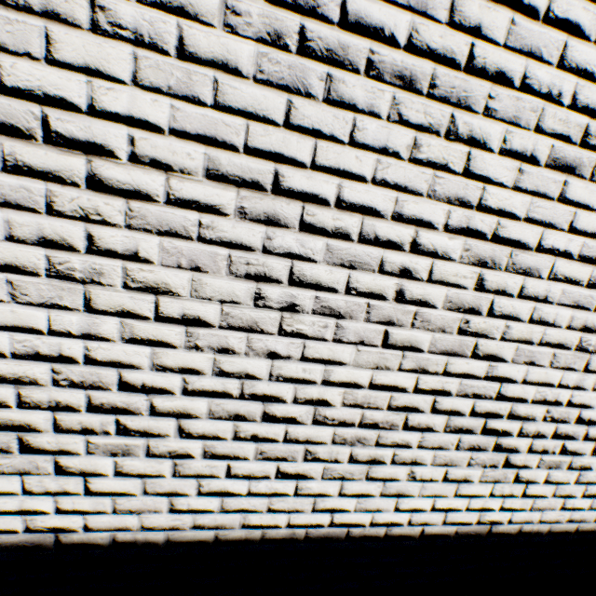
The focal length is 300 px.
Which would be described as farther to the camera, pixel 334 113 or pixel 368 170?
pixel 368 170

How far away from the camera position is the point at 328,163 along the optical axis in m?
1.16

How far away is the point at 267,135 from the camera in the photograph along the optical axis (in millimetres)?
1098

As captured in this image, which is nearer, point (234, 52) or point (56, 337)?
point (234, 52)

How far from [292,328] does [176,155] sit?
0.81 m

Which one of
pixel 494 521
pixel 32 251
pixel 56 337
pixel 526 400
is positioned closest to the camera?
pixel 32 251

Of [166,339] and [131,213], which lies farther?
[166,339]

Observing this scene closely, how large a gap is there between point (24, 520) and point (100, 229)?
4.75ft

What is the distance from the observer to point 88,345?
1215mm

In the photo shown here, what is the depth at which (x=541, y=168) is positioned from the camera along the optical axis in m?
1.31

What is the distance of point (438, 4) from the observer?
3.49 feet

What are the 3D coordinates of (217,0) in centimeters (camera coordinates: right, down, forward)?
(-26, -96, 96)

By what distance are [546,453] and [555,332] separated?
2.82 feet

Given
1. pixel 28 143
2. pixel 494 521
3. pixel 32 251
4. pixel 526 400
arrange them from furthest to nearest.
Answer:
1. pixel 494 521
2. pixel 526 400
3. pixel 32 251
4. pixel 28 143

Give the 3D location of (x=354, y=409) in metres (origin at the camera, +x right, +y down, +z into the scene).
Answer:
(0.29, 0.57, 1.53)

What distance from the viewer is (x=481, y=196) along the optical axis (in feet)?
4.28

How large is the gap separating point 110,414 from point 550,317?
2207 mm

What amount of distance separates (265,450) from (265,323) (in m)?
0.69

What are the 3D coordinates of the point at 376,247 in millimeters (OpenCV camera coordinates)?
(341, -220, 1292)

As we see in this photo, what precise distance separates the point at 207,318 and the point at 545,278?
5.38ft

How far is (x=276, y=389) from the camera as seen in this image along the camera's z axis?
142cm

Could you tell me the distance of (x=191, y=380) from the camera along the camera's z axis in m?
1.33

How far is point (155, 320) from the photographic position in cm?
123
